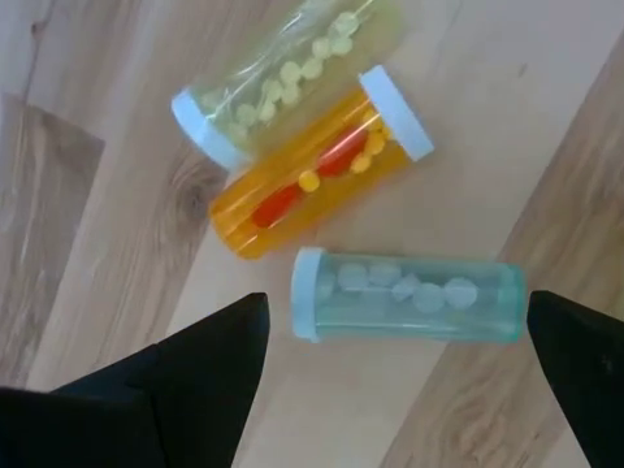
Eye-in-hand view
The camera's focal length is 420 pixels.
1. The gripper is over the orange pill bottle at (365, 141) and must go to the yellow pill bottle at (250, 104). Which way across the image should it move, left or right?
left
2. If the yellow pill bottle at (250, 104) were stacked directly on top of the orange pill bottle at (365, 141), which way would the yellow pill bottle at (250, 104) have to shift sideways in the image: right or left?
right
